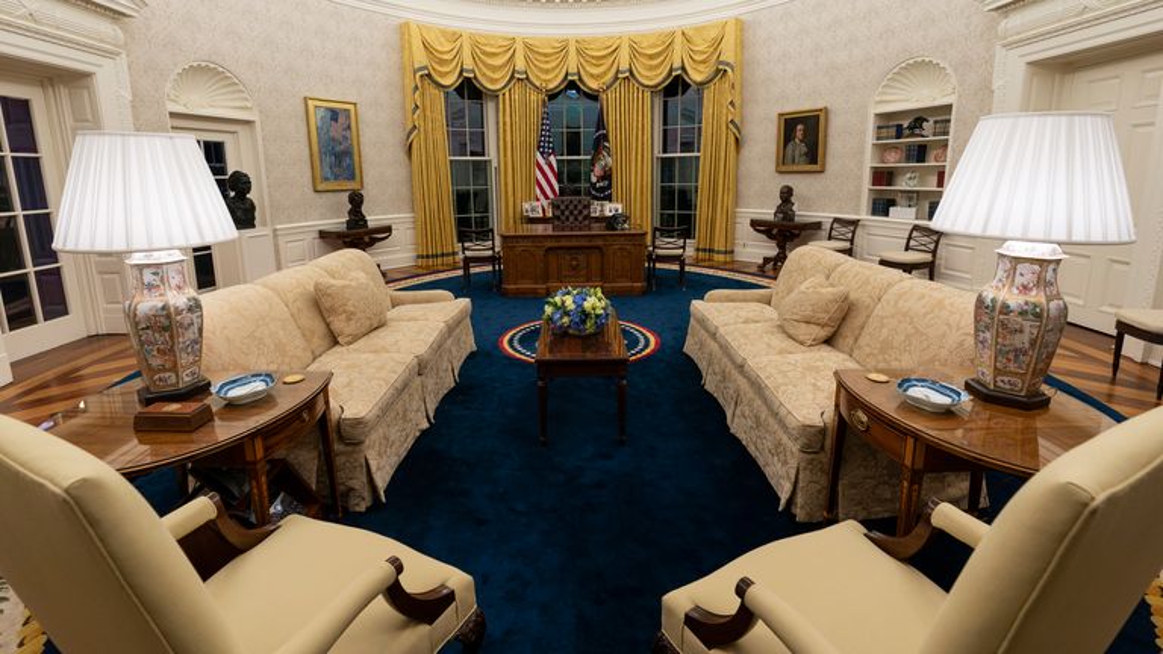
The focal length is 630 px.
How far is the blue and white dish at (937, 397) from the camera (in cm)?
198.9
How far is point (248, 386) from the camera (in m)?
2.162
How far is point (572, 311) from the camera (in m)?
3.578
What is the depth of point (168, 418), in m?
1.909
